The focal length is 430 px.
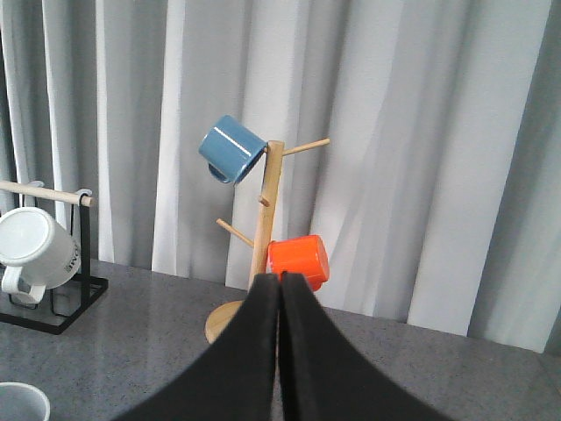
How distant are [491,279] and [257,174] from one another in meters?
0.402

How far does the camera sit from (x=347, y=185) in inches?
25.85

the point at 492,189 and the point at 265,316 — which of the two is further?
the point at 492,189

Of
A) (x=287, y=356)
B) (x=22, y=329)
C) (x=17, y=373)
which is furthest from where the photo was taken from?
(x=22, y=329)

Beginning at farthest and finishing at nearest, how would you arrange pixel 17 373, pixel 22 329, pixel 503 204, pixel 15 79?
pixel 15 79
pixel 503 204
pixel 22 329
pixel 17 373

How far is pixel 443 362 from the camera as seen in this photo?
2.078 ft

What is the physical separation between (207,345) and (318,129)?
36.0 centimetres

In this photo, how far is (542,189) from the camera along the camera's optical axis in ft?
2.013

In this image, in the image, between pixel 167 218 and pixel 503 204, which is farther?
pixel 167 218

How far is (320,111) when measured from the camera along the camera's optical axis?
2.186 ft

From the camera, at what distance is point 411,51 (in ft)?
1.916

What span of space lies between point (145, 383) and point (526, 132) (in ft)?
1.979

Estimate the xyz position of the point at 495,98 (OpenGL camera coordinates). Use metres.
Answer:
(0.289, 0.135, -0.577)

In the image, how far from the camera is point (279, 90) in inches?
24.81

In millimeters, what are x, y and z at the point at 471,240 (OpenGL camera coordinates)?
(286, -60, -642)

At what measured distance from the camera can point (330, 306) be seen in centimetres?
73.3

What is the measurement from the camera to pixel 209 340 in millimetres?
614

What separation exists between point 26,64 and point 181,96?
0.880 feet

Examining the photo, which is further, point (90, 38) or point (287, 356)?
point (90, 38)

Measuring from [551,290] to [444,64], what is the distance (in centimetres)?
37.0

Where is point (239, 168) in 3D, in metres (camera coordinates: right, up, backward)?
(-0.048, 0.040, -0.545)

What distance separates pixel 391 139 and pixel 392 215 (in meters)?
0.120

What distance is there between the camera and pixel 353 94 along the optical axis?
0.617 metres
